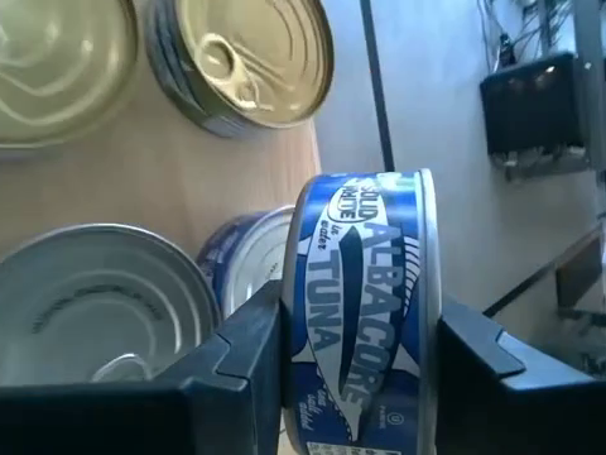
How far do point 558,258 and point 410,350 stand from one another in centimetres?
386.3

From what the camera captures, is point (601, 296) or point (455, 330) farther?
point (601, 296)

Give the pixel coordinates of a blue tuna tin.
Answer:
(362, 303)

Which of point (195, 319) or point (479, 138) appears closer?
point (195, 319)

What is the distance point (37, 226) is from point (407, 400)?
140 mm

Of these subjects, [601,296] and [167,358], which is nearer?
[167,358]

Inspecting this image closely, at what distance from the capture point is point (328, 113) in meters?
1.582

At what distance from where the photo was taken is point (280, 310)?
0.087 meters

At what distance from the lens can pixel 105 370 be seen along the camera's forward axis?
0.134 metres

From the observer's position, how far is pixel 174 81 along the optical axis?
0.570 feet

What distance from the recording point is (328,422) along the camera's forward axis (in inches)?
3.31

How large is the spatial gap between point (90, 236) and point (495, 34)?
308.7 centimetres

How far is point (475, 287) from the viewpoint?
2336 millimetres

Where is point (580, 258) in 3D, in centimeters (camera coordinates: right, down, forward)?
(252.4, 28.2, 364.3)

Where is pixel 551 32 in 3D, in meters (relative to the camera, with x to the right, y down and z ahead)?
(1.616, -1.270, 2.608)

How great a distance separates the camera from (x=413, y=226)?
0.087m

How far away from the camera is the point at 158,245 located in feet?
0.484

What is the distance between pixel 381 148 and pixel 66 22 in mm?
1735
